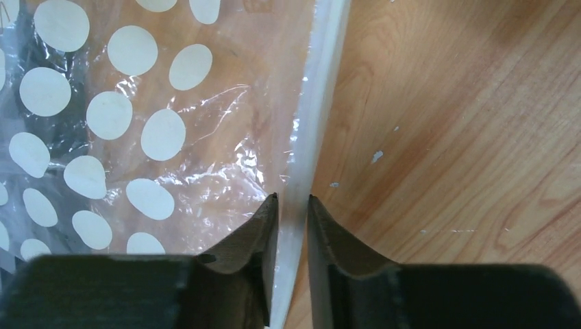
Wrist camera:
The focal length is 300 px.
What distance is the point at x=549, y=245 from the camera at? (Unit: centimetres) 11.4 cm
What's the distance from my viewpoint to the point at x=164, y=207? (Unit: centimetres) 19.8 cm
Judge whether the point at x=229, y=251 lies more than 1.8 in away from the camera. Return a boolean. true
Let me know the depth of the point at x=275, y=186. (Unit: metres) 0.169 m
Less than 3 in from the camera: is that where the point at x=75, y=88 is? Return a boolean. false
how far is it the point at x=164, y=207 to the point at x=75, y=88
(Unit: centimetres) 10.8 cm
